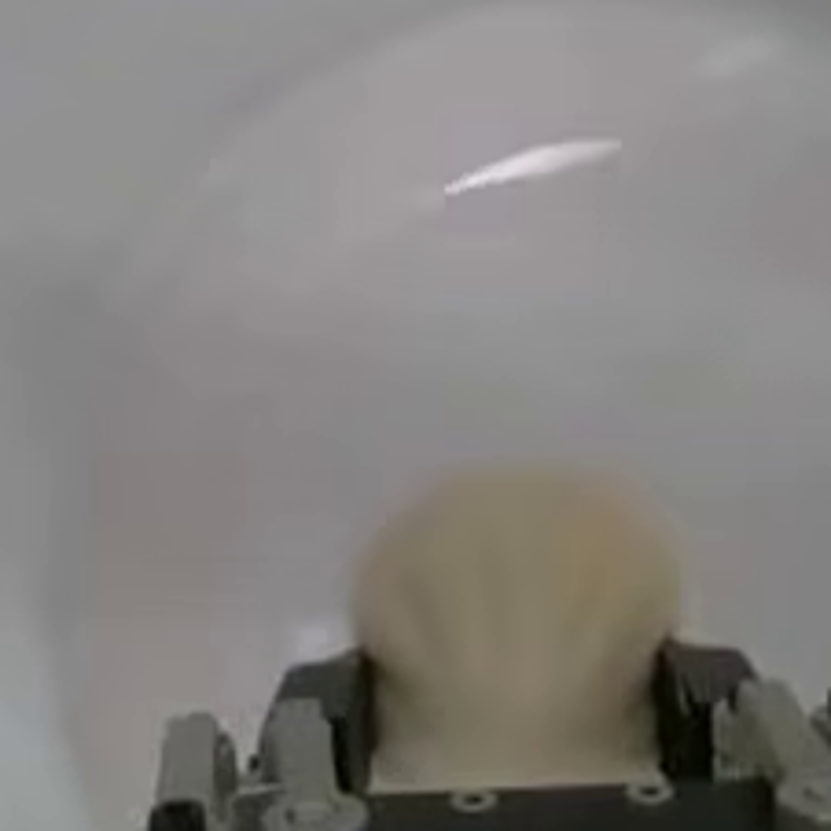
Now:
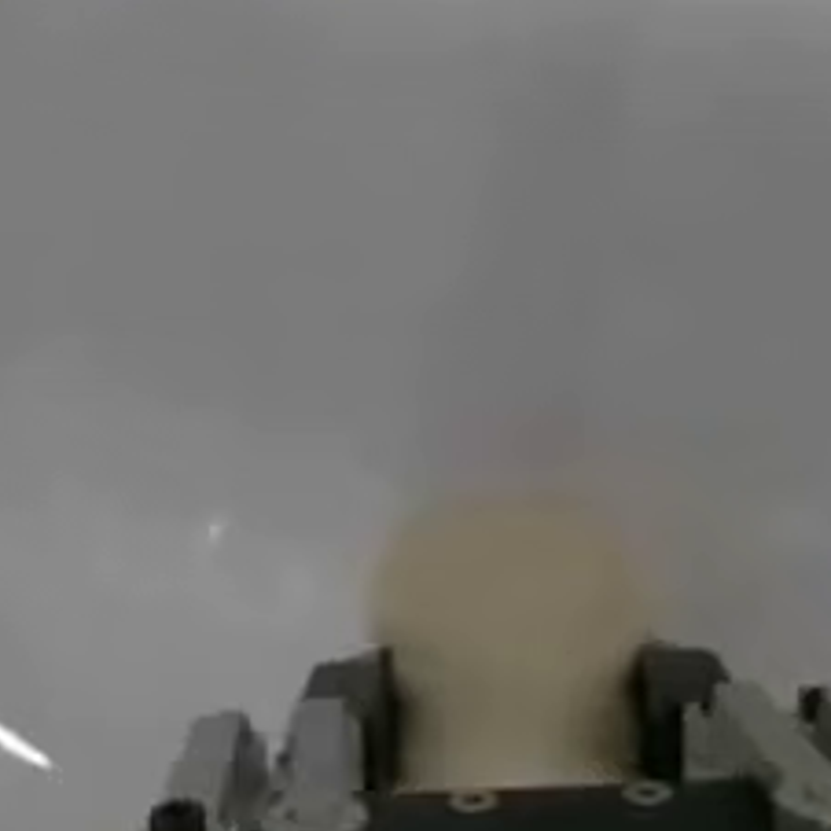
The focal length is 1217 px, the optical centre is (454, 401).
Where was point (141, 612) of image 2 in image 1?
out of view
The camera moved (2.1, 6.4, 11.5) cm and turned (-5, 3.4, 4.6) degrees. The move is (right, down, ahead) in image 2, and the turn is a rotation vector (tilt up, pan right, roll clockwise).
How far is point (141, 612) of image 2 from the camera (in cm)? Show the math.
Match in image 1: out of view, so can't triangulate
Depth by eye ~ 23.7 cm
